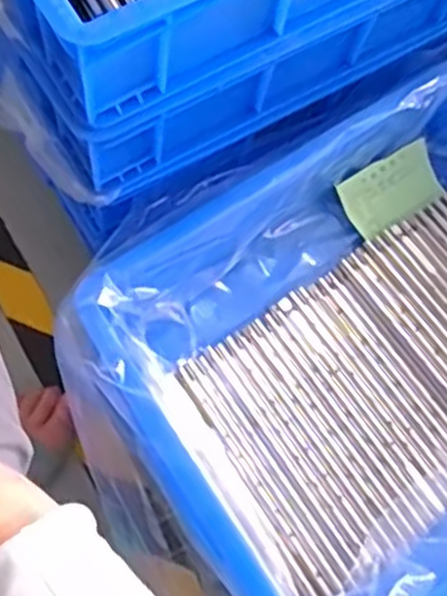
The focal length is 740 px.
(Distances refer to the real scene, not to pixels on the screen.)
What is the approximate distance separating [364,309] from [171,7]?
362mm

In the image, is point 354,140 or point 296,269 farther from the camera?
point 296,269

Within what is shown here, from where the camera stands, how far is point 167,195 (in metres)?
0.62

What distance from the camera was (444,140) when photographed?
27.43 inches

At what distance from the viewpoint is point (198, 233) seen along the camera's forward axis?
564 mm

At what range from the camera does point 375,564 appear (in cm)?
58.6

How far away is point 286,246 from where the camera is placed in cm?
67.3

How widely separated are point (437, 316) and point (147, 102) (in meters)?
0.34

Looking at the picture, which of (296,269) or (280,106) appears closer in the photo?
(280,106)

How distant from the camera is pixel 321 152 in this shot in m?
0.59

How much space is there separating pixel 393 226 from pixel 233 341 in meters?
0.18

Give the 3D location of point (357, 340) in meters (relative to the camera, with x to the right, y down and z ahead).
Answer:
(0.114, 0.033, 0.665)

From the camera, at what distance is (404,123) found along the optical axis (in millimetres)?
630

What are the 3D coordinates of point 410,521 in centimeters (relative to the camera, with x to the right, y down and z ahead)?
(14.0, 16.7, 61.7)

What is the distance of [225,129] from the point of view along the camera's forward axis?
589 millimetres

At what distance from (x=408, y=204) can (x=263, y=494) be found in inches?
11.41

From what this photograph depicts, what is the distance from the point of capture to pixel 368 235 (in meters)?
0.69

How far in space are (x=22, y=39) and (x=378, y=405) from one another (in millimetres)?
409

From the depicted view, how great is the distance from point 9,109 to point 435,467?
0.44m

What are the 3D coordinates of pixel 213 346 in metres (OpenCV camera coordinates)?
(-0.010, 0.039, 0.647)
